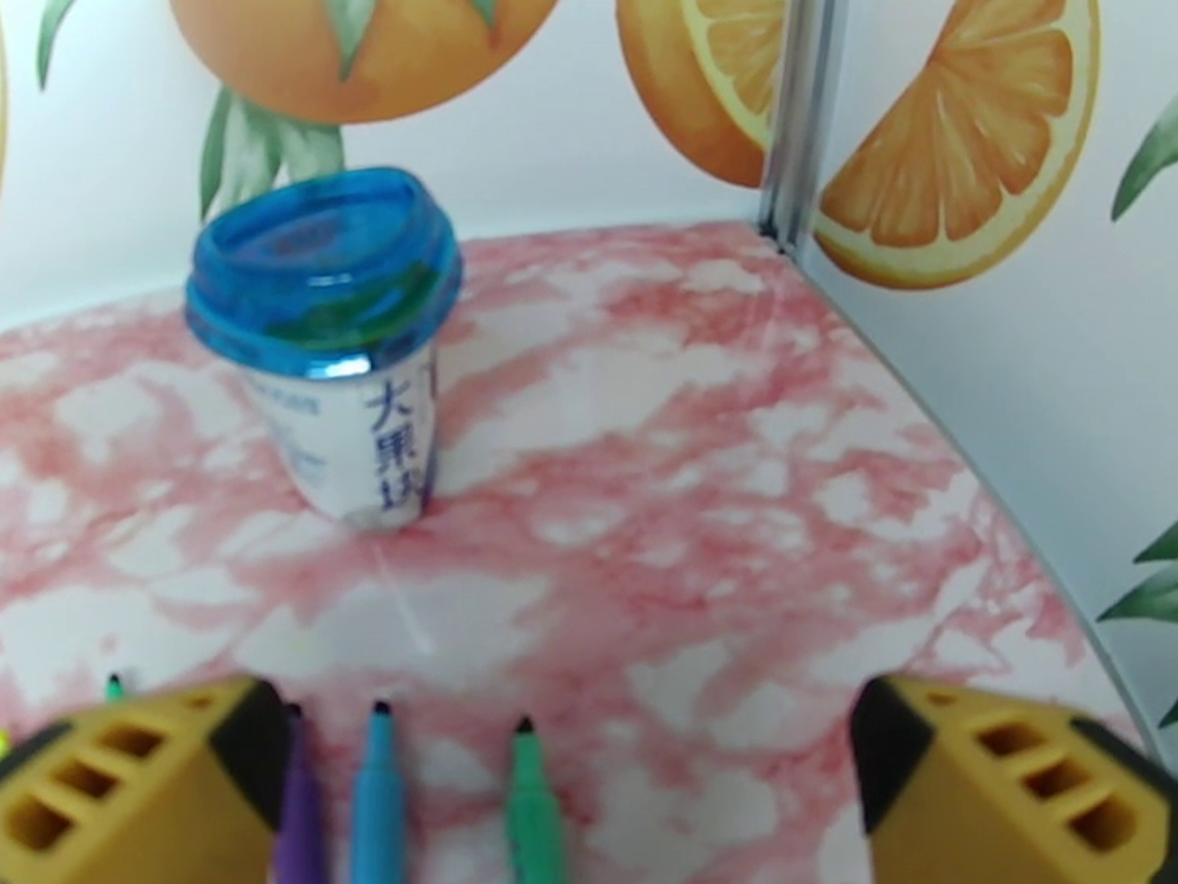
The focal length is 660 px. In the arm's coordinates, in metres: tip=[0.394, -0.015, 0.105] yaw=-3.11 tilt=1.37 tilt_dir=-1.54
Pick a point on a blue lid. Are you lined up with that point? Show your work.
Blue lid: at (327, 351)
Spot straight below the gripper: (573, 860)
Offset right in the image ≈ -0.068 m
Offset up in the image ≈ 0.099 m
Image right, in the arm's axes = (cos(yaw), sin(yaw)) = (cos(-3.11), sin(-3.11)) = (-1.000, -0.032)
Image up, in the arm's axes = (-sin(yaw), cos(yaw)) = (0.032, -1.000)
Move = offset right × image right + offset up × image up = -0.068 × (-1.000, -0.032) + 0.099 × (0.032, -1.000) = (0.071, -0.097) m
New position = tip + move = (0.394, -0.015) + (0.071, -0.097) = (0.465, -0.112) m
Length of the move = √(0.071² + (-0.097)²) = 0.120 m
Lined up (within 0.02 m)? 0.120 ≥ 0.02, so no
